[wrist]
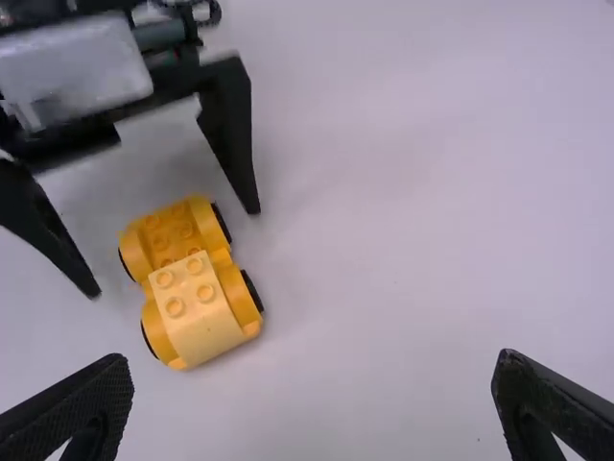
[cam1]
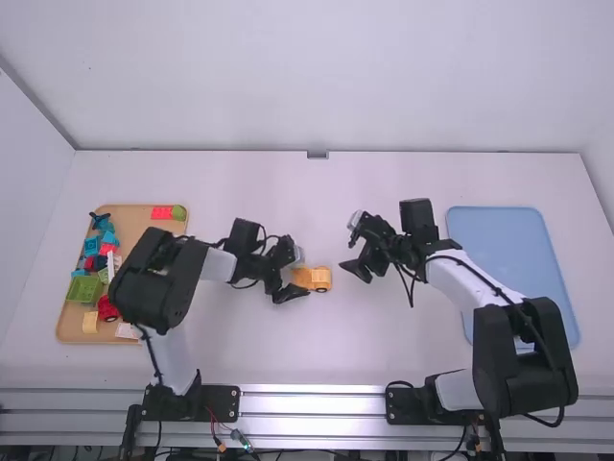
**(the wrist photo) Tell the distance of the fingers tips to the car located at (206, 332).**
4.2 in.

